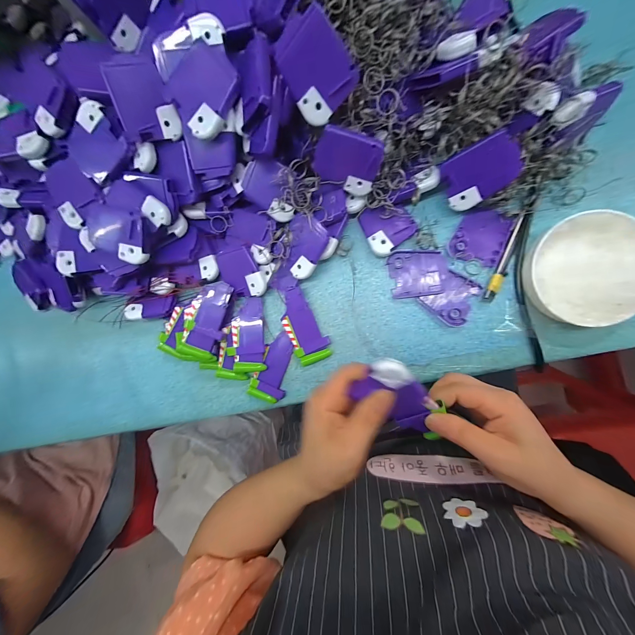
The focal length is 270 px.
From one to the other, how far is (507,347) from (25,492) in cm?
86.7

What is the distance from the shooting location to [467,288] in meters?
0.291

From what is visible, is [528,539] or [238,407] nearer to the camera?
[528,539]

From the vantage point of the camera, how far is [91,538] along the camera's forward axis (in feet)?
1.893

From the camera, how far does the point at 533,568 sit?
0.624 ft

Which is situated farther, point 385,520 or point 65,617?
point 65,617

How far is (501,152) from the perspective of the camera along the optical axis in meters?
0.237

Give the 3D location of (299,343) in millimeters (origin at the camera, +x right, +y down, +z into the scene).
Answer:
(-22, 30, 317)

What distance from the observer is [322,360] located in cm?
32.5

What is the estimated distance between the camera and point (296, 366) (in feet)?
1.082

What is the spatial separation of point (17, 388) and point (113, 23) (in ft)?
1.579

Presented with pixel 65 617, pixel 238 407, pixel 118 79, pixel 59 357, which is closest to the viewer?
pixel 118 79

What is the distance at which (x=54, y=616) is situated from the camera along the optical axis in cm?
64.5

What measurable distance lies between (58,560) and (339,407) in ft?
2.303

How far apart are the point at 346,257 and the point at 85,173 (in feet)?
0.930

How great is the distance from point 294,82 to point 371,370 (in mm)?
238

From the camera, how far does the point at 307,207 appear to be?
0.913 feet

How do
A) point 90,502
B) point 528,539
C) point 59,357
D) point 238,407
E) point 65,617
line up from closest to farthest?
1. point 528,539
2. point 238,407
3. point 59,357
4. point 90,502
5. point 65,617

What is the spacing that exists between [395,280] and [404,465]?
0.210 metres

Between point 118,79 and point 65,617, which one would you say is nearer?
point 118,79

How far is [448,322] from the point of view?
294 mm

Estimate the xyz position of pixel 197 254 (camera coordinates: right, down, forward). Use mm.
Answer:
(-141, -74, 312)

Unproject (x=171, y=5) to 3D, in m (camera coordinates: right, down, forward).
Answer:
(-0.128, -0.273, 0.234)
